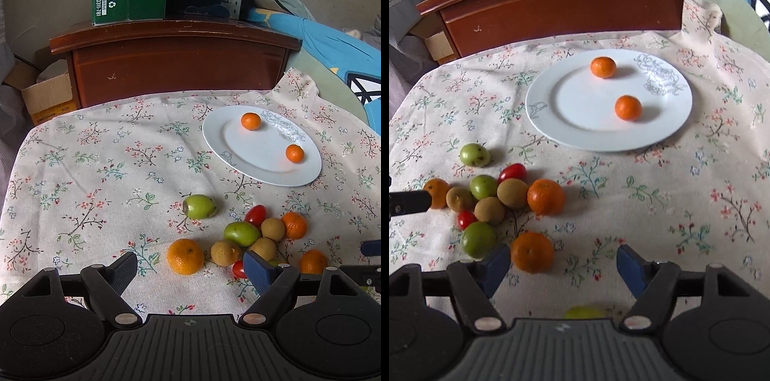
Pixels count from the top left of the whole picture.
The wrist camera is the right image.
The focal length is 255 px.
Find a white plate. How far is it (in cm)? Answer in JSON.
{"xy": [565, 130], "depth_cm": 26.8}
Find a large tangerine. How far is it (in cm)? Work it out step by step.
Position in the image: (545, 196)
Edges: (526, 197), (565, 197)
Size in the image = 565 − 526 = 39 px
True size ≈ 3.3 cm
Distance from the camera = focal length × true size / size in the image = 255 × 3.3 / 39 = 21.6 cm
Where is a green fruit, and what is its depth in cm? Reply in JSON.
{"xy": [478, 239], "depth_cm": 20.2}
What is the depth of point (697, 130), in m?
0.240
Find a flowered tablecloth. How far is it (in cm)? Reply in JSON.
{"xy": [719, 171], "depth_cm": 20.8}
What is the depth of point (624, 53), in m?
0.328
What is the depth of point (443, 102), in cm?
38.5
